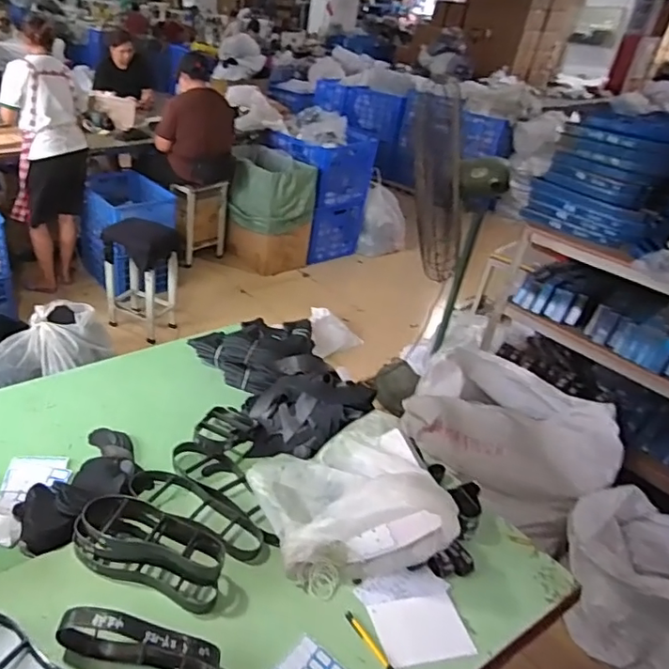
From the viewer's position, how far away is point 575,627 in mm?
1865

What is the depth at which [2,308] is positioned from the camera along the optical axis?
2456 millimetres

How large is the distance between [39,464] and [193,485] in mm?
331

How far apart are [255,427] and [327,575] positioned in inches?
14.89

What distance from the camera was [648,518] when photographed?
183.3 cm

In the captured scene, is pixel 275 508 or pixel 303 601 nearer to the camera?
pixel 303 601

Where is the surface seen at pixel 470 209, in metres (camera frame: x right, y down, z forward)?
(0.477, -0.485, 2.234)

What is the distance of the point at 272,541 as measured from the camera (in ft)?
3.389

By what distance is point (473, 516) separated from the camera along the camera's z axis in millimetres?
1167

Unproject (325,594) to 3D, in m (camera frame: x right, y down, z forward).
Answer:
(-0.032, 0.449, 0.985)

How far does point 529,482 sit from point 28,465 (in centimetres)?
142.3

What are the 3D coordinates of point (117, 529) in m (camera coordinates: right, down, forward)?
(-0.399, 0.354, 0.937)

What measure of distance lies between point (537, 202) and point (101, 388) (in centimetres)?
152.2

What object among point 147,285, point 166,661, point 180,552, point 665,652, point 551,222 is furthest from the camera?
point 147,285

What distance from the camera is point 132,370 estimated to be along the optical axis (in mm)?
1389

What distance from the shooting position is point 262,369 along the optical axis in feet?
4.376

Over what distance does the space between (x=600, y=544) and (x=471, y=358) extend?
0.677 meters

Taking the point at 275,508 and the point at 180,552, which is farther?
the point at 275,508

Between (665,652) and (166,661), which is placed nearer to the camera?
(166,661)

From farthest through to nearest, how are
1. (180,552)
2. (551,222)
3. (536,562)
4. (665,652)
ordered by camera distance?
(551,222)
(665,652)
(536,562)
(180,552)

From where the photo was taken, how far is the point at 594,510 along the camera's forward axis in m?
1.735

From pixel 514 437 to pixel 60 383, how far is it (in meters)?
1.423

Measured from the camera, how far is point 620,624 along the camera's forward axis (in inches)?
70.19
